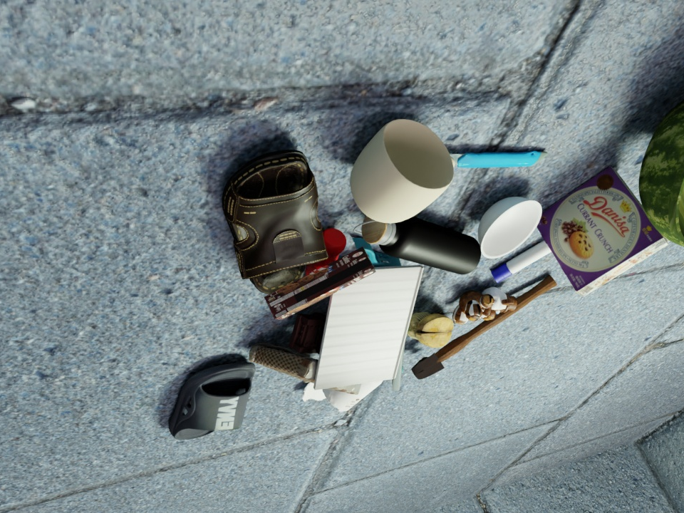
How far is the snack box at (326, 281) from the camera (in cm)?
85.0
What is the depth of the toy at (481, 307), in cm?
118.2
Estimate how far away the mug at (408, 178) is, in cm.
75.5
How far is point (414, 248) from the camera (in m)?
0.88
